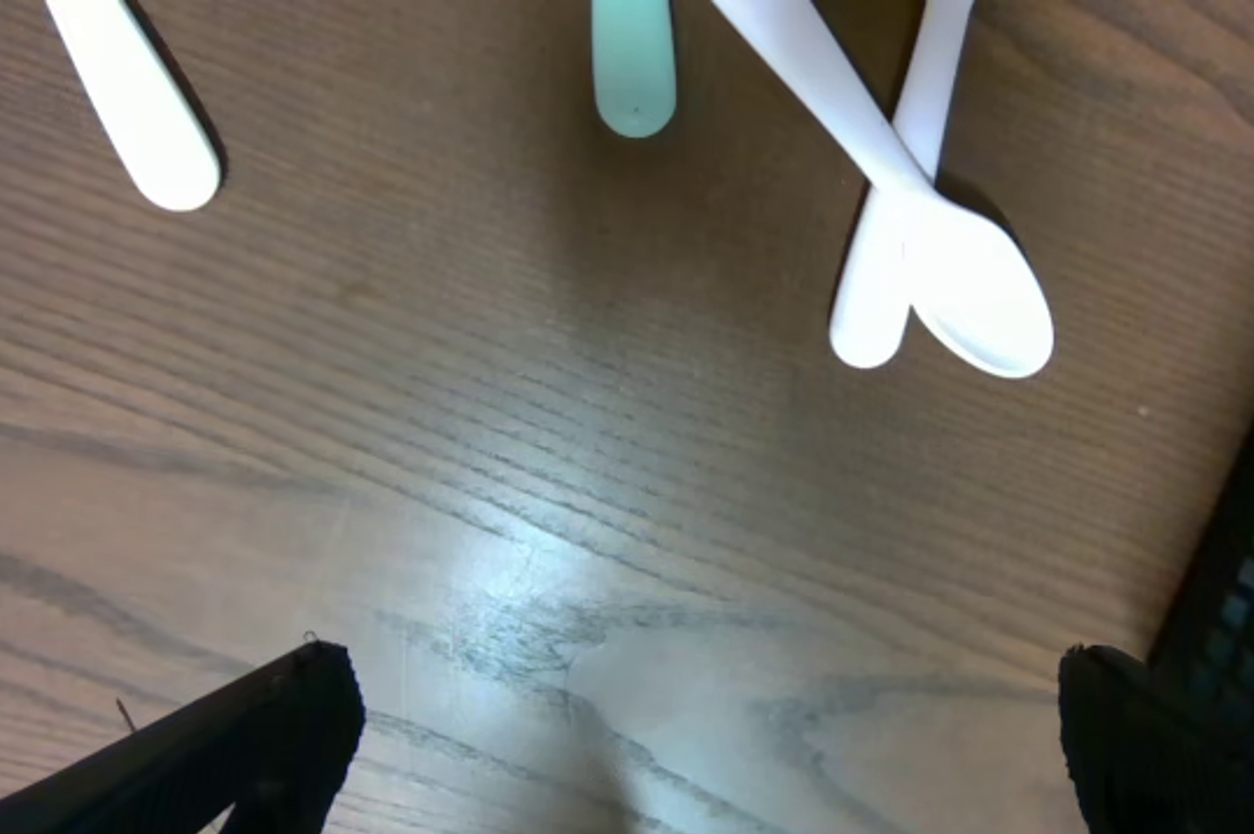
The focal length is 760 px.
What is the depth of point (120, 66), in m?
0.20
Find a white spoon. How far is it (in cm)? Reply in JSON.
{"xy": [977, 299], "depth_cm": 21.6}
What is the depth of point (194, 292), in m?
0.21
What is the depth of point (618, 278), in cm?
21.9
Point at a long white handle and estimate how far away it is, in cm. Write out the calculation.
Pixel: (143, 108)
Endpoints: (102, 115), (171, 77)
Span in pixels = √((171 − 102)² + (115 − 77)²) = 79 px
Real span ≈ 2.2 cm
Distance from the camera = focal length × real span / span in pixels = 760 × 2.2 / 79 = 21.2 cm
